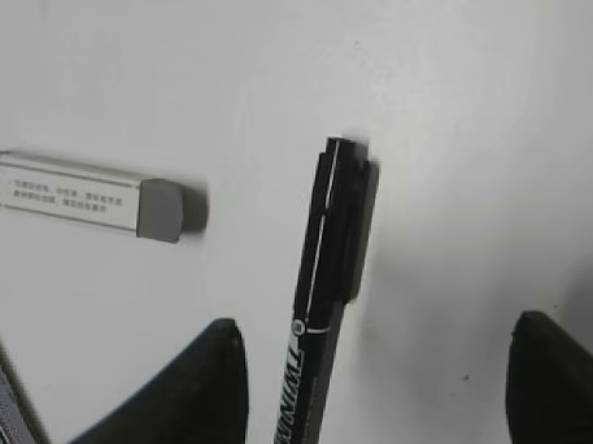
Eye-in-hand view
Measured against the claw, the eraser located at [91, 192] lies left.
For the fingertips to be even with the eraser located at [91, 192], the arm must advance 6 centimeters.
